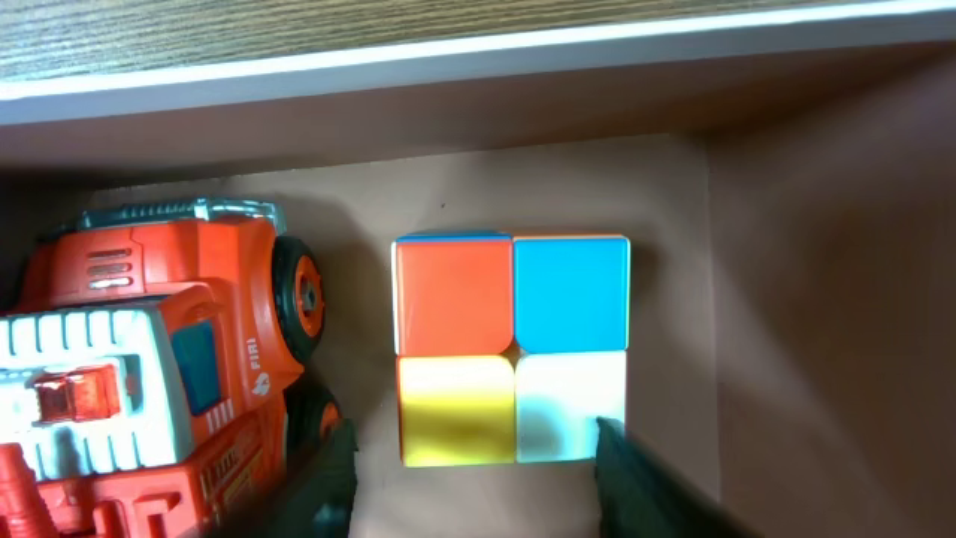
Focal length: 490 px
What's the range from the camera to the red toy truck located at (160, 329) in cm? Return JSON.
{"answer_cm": 9}
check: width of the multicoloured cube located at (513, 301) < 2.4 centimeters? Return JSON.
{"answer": false}
